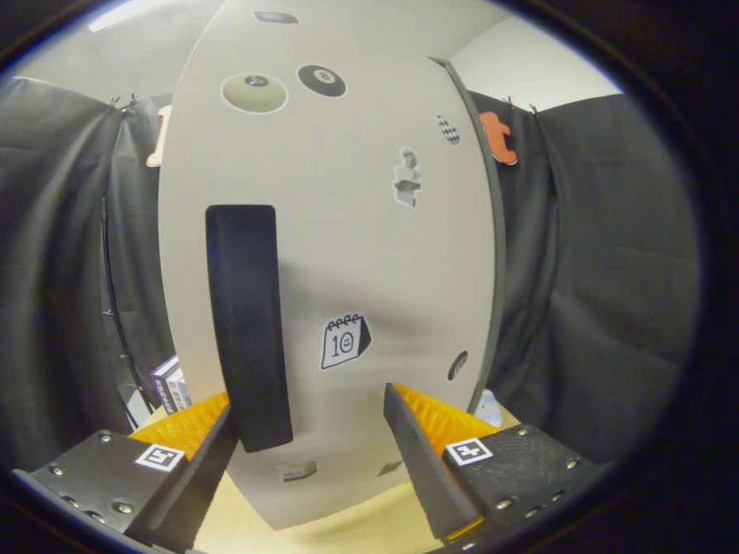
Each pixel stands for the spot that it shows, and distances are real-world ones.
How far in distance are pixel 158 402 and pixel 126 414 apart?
15.6 centimetres

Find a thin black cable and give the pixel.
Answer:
(114, 308)

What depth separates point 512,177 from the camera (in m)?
0.84

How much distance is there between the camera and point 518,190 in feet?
2.80

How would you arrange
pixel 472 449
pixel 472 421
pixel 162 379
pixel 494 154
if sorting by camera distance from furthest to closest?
pixel 494 154, pixel 162 379, pixel 472 421, pixel 472 449

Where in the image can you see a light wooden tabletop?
(351, 534)

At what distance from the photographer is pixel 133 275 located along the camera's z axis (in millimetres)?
616

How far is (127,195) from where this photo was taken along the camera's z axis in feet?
1.88

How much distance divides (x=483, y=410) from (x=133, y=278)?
115.0cm

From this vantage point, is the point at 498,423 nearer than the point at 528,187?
Yes

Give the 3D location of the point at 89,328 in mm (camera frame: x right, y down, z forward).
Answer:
(-870, 182, 476)

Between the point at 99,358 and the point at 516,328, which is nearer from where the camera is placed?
the point at 99,358

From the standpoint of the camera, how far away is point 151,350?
656 millimetres

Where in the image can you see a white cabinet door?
(351,253)

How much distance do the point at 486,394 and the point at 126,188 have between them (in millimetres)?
1352

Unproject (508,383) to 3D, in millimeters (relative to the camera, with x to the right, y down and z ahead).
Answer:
(652, 522, 1002)

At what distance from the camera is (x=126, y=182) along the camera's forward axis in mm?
561

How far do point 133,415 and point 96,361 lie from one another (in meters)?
0.31

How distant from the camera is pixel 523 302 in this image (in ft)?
3.02

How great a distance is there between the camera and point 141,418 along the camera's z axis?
0.60 m
